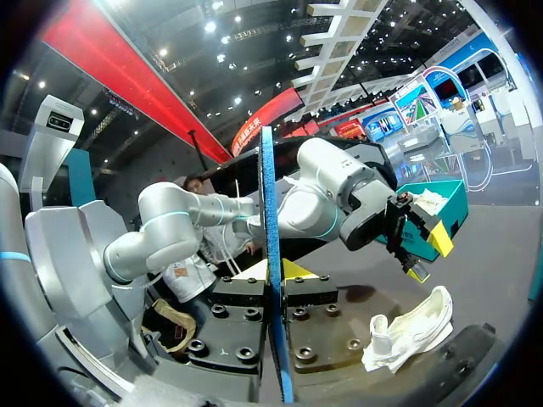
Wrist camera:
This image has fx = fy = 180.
Of the spot at (159, 72) and the insole at (274, 281), which lies nearer to the camera?
1. the insole at (274, 281) 2. the spot at (159, 72)
1
What's the depth of the spot at (136, 169) in this frame?
1. 5.31 m 2. 9.74 m
1
Am I right that the spot at (279, 154) is closer to the camera than the spot at (193, 79), or not?
1. No 2. Yes
2
depth of the spot at (205, 54)
1. 2.37 m 2. 3.58 m
2
Please report the distance between the lens and the spot at (219, 132).
1. 3.55 m 2. 6.72 m
2
Quick sanity check: the spot at (290, 60) more than 3 m out from the camera?
1. No 2. Yes
2
Estimate the distance that separates the spot at (205, 54) and the insole at (274, 281).
1. 3.10 m 2. 5.61 m
2
How distant is the spot at (219, 132) from the spot at (136, 169)?
1. 3.68 m 2. 2.19 m 3. 0.78 m 4. 1.30 m
1
